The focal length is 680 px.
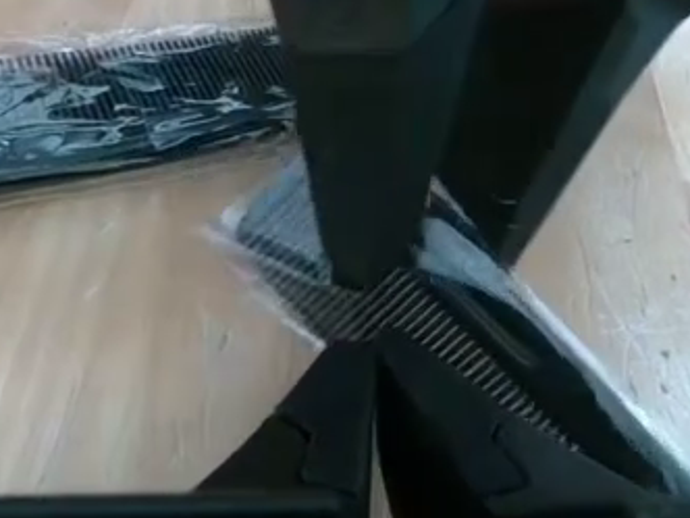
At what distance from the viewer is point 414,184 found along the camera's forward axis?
95mm

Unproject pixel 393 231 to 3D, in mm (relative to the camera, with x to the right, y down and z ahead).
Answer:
(7, -4, 100)

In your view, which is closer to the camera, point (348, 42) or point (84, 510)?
point (84, 510)

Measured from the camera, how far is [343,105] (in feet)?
0.279

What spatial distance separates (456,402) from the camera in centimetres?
7.9

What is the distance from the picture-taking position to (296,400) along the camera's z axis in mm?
79

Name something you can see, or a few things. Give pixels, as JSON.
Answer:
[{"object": "dark comb", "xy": [464, 323]}]

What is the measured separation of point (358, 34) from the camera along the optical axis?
8.1 centimetres

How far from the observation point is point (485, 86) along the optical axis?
0.105m

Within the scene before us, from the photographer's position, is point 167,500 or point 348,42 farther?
point 348,42

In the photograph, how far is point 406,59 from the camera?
0.262 feet

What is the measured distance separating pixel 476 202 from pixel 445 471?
2.15 inches

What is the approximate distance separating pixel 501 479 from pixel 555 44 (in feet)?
0.213

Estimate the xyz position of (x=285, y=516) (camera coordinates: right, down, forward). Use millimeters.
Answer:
(-3, 14, 36)

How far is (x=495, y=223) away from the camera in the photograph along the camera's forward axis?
113 millimetres

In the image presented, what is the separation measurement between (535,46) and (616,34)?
0.037ft
